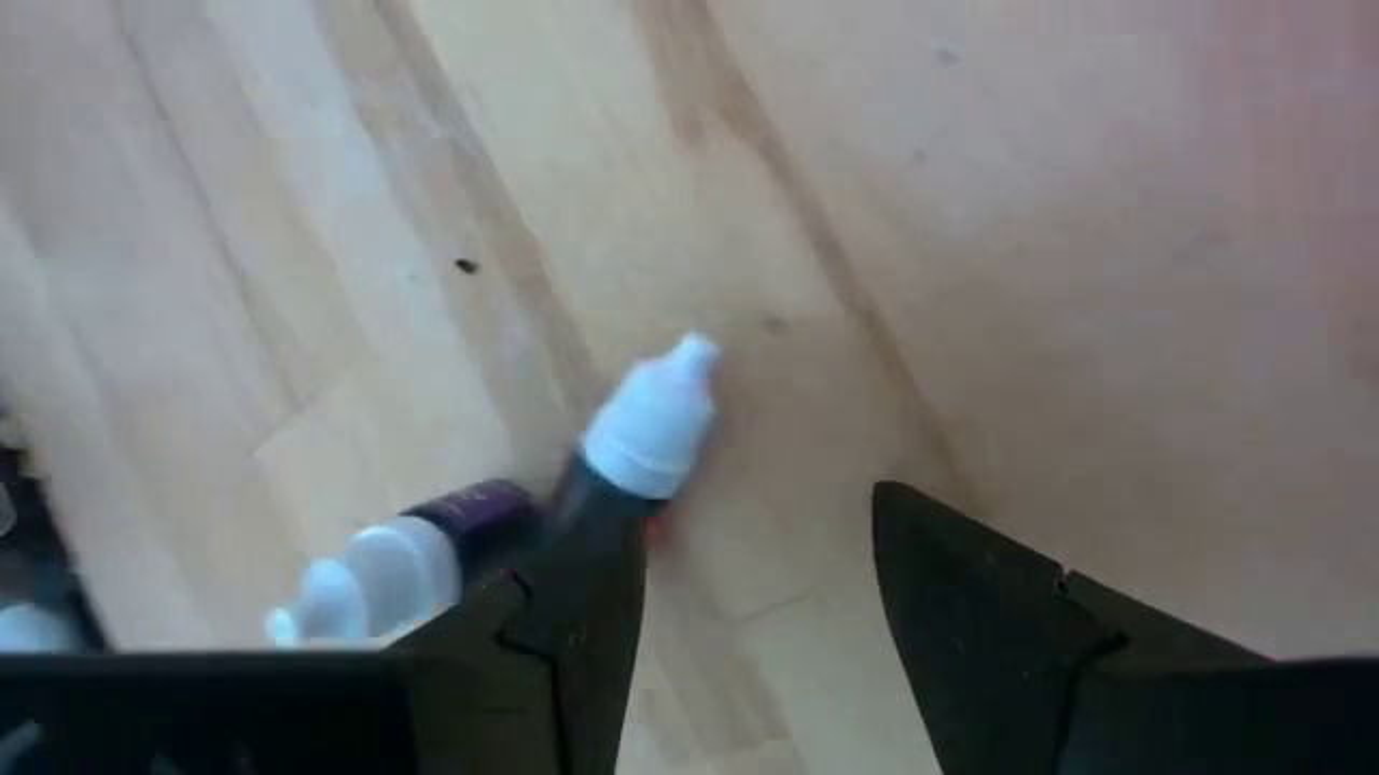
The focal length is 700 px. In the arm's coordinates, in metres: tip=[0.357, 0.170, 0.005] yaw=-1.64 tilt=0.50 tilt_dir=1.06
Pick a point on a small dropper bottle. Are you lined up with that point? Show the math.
Small dropper bottle: at (625, 451)
Spot straight below the gripper: (771, 500)
Offset right in the picture ≈ -0.019 m
Offset up in the picture ≈ 0.009 m
Picture right, in the arm's axes = (cos(yaw), sin(yaw)) = (cos(-1.64), sin(-1.64)) = (-0.069, -0.998)
Picture up, in the arm's axes = (-sin(yaw), cos(yaw)) = (0.998, -0.069)
Move = offset right × picture right + offset up × picture up = -0.019 × (-0.069, -0.998) + 0.009 × (0.998, -0.069) = (0.010, 0.018) m
New position = tip + move = (0.357, 0.170) + (0.010, 0.018) = (0.367, 0.188) m
Length of the move = √(0.010² + 0.018²) = 0.021 m
Lined up (within 0.02 m)? 0.021 ≥ 0.02, so no
